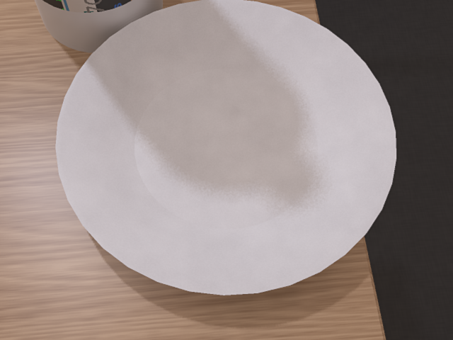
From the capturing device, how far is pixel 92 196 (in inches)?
12.42

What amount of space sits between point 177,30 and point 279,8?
0.07 meters

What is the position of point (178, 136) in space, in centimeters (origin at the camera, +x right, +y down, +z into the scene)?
(-3.1, -2.1, 35.1)

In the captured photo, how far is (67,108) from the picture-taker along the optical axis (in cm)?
33.6

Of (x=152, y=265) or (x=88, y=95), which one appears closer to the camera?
(x=152, y=265)

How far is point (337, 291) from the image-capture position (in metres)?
0.31

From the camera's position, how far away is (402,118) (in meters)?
1.36

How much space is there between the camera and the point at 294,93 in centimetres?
36.8

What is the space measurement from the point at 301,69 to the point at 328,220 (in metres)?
0.11

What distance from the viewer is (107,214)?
312 millimetres

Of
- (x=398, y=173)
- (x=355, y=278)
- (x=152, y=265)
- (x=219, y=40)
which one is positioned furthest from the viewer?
(x=398, y=173)

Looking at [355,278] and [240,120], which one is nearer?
[355,278]

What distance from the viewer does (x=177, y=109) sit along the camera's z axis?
1.182ft

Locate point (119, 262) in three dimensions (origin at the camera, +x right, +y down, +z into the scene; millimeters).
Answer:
(-62, 53, 318)

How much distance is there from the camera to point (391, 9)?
151.9 cm

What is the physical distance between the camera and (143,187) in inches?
13.15

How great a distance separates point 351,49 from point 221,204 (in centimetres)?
13.3

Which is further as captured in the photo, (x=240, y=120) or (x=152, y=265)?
(x=240, y=120)

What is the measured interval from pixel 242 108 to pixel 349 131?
7.0cm

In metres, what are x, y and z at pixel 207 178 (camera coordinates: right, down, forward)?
(-0.011, 0.005, 0.339)

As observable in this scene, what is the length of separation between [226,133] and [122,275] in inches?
4.31

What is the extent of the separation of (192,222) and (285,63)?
128 mm

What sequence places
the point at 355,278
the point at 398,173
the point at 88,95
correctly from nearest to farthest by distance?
1. the point at 355,278
2. the point at 88,95
3. the point at 398,173
